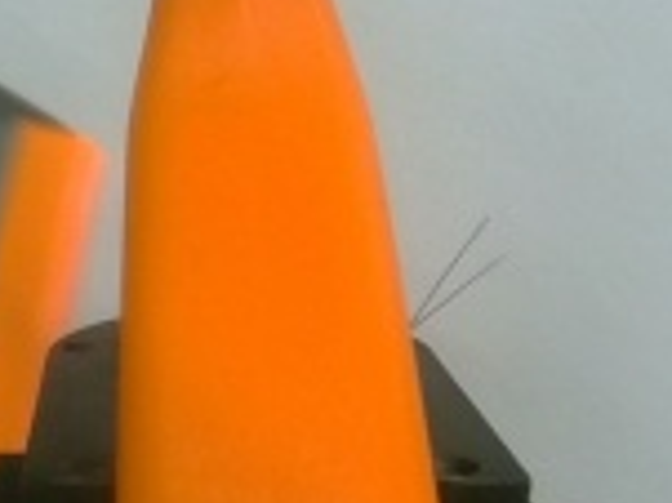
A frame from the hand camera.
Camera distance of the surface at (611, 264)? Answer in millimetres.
189 millimetres from the camera.
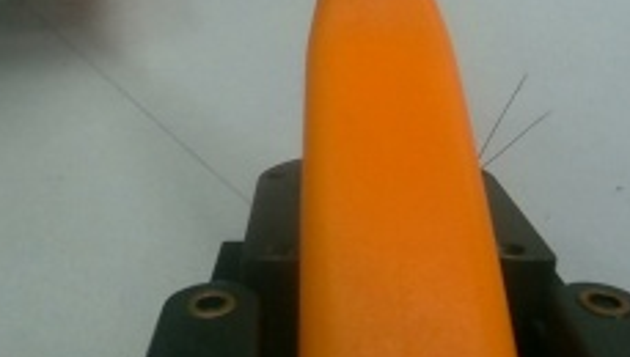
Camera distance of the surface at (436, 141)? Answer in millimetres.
82 millimetres from the camera.
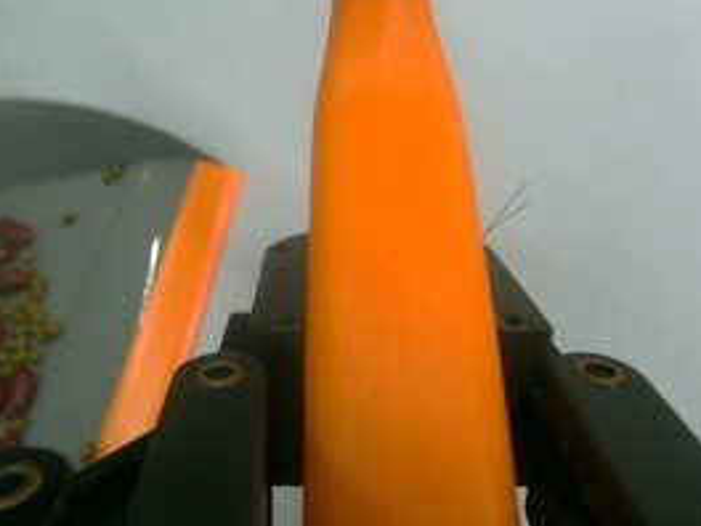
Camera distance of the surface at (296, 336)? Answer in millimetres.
81 millimetres from the camera.
